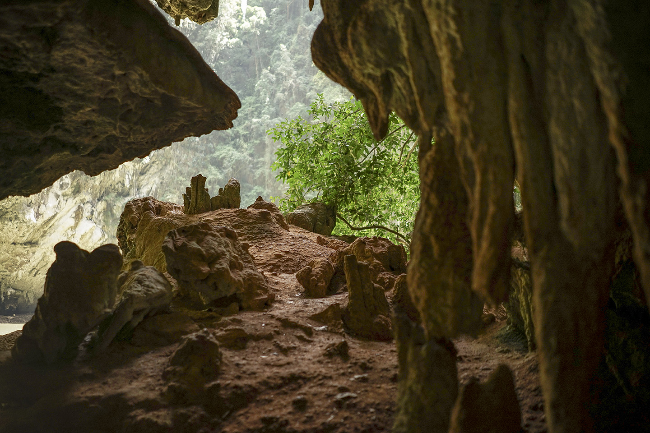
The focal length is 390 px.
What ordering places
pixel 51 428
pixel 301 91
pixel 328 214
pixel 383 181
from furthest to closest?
1. pixel 301 91
2. pixel 328 214
3. pixel 383 181
4. pixel 51 428

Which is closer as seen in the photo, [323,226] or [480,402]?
[480,402]

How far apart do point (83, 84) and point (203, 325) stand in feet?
7.08

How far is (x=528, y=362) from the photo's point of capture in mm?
2783

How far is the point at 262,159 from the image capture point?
2977 centimetres

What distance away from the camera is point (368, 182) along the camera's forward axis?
251 inches

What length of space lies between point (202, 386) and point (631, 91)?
2.62 m

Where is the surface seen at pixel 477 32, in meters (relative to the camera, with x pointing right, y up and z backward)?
(0.62, 0.75, -1.59)

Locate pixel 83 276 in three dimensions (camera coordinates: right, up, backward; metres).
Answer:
(-1.77, -0.44, -2.86)

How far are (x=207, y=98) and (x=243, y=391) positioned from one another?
7.92 ft

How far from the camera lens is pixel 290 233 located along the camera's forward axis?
6.25m

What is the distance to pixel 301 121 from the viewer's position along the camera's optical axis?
7527mm

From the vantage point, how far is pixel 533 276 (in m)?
1.62

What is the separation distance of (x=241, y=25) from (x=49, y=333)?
33856 millimetres

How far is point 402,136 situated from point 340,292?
358 cm

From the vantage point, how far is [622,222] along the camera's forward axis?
2.41 m

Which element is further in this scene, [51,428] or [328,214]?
[328,214]

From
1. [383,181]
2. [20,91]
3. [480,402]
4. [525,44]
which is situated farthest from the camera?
[383,181]

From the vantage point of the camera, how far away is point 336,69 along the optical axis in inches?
103

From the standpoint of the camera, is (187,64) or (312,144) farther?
(312,144)

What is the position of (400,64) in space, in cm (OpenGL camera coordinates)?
(42, 85, -219)

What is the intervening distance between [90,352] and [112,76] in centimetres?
211

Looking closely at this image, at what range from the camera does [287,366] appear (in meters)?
2.81
